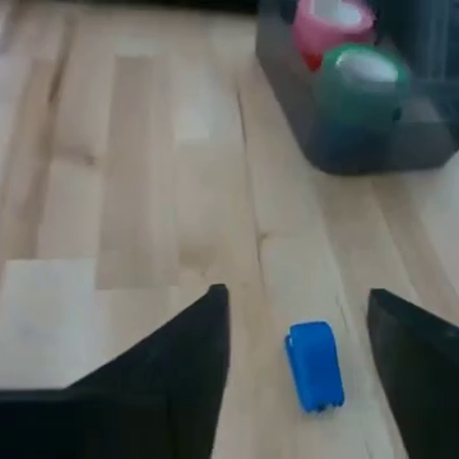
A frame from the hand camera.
Is the small green tape roll at (364,77) right of the gripper or left of it?
[A] left [B] right
Answer: B
What's the image-vertical offset of the small green tape roll at (364,77) from the gripper's line in the wrist camera?
[A] 6 cm down [B] 6 cm up
Answer: B
Using the camera on the wrist, should the hand be nudged up or down to point right at the red roll at (332,21)?
[A] up [B] down
Answer: A
What left-right shift would put the TCP in line with the red roll at (332,21)?
[A] 4 cm to the right [B] 4 cm to the left
Answer: A
